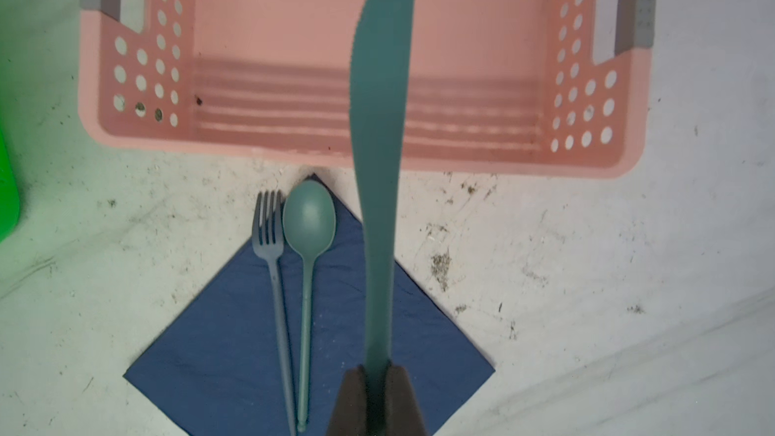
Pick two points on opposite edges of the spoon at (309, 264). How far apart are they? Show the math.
True size ≈ 14.5 cm
Edge pixels: (309, 179), (309, 381)
Size in the image = 381 - 179 = 202 px
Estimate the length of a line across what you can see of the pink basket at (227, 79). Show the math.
True size ≈ 29.8 cm
Edge pixels: (81, 26), (652, 43)
Size in the image = √((652 - 81)² + (43 - 26)²) = 571 px
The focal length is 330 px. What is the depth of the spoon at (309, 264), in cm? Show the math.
Distance = focal length × true size / size in the image = 330 × 14.5 / 202 = 23.7 cm
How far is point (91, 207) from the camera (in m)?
0.26
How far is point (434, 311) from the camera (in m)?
0.26
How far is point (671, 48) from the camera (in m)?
0.26
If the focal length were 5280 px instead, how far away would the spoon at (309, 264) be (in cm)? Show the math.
Distance = focal length × true size / size in the image = 5280 × 14.5 / 202 = 379.0 cm
